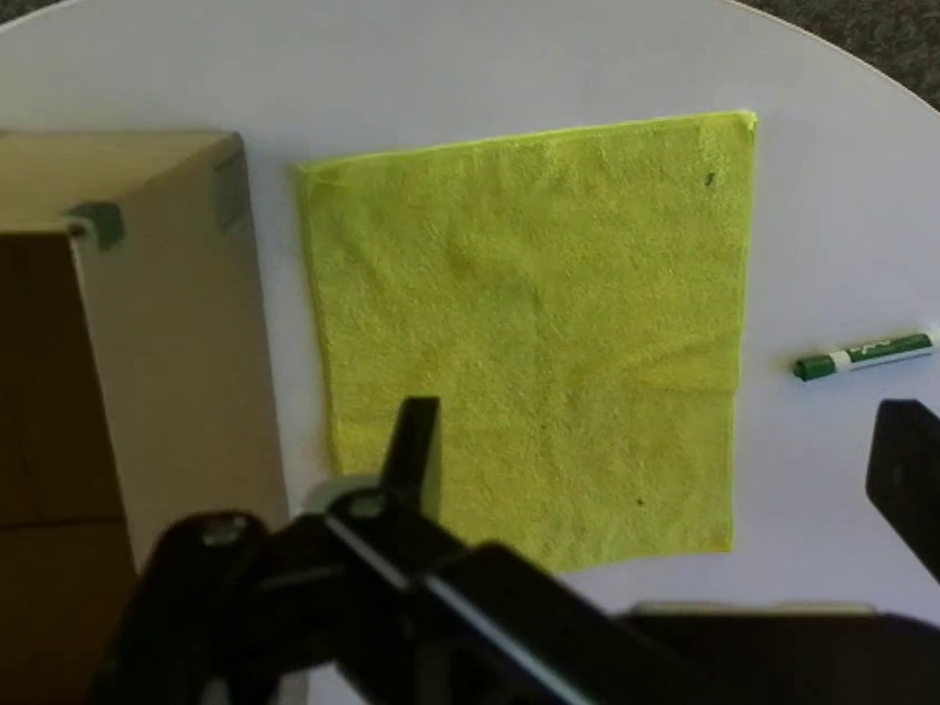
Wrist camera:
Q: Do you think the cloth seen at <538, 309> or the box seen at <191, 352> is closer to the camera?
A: Comparing how far the cloth seen at <538, 309> and the box seen at <191, 352> are from the camera, the nearer is the box.
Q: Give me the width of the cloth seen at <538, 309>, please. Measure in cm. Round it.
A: Measured across, the cloth seen at <538, 309> comes to 32 cm.
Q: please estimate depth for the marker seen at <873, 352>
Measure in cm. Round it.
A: The estimated depth of the marker seen at <873, 352> from the camera is 62 cm.
